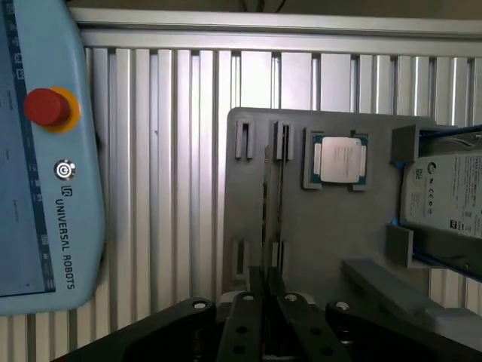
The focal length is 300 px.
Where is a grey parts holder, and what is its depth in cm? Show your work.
Location: (328, 225)
Edges: (323, 304), (331, 113)
Apparent size = √((331 - 323)² + (304 - 113)²) = 191 px
True size ≈ 18.9 cm
Distance = focal length × true size / apparent size = 300 × 18.9 / 191 = 29.7 cm
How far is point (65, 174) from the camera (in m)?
0.25
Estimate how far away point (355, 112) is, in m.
0.29
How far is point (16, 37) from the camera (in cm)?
23.8
